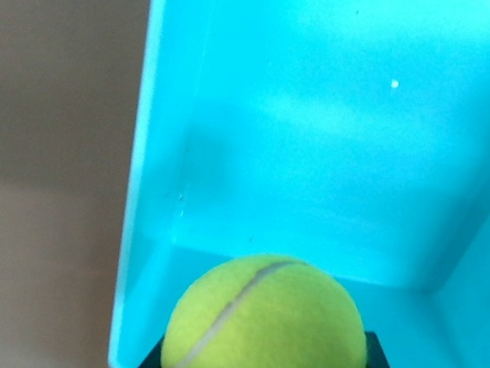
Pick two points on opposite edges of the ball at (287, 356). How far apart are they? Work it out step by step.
True size ~ 6.2 cm
Edge pixels: (161, 356), (366, 356)
Size in the image = 366 - 161 = 205 px
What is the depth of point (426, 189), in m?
0.304
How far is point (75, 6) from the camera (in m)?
0.222
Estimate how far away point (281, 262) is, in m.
0.140
